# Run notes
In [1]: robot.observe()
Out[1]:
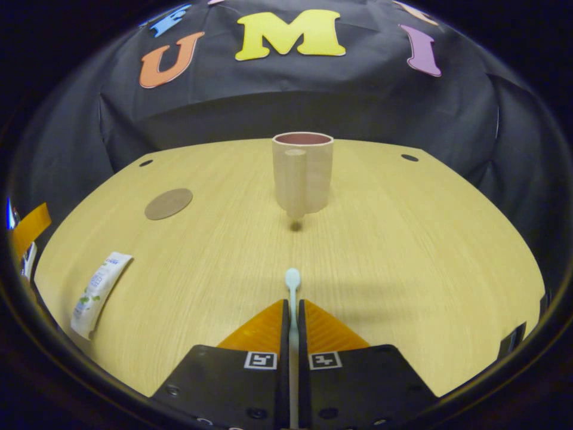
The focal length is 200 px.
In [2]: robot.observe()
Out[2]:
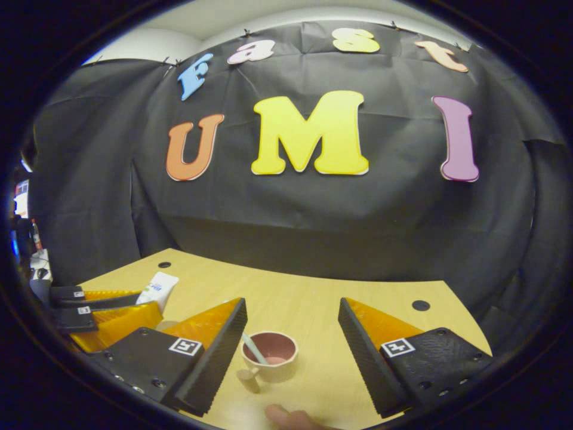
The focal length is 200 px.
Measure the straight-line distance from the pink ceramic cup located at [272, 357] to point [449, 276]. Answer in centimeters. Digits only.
56.5
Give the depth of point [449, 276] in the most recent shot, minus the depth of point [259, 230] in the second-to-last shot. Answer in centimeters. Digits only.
18.3
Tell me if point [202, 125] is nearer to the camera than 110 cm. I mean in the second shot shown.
yep
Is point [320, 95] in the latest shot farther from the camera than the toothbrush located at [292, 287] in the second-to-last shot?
yep
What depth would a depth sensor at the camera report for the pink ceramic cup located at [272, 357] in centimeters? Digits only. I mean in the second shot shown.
22.1
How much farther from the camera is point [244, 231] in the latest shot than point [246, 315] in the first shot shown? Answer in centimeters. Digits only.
47.4
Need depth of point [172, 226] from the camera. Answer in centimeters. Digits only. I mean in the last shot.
72.4
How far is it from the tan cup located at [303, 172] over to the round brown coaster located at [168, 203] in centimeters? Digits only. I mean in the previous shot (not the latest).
24.7
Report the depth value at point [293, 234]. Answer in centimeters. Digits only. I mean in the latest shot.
56.4
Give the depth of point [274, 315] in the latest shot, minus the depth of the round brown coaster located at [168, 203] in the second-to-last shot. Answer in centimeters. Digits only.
6.7
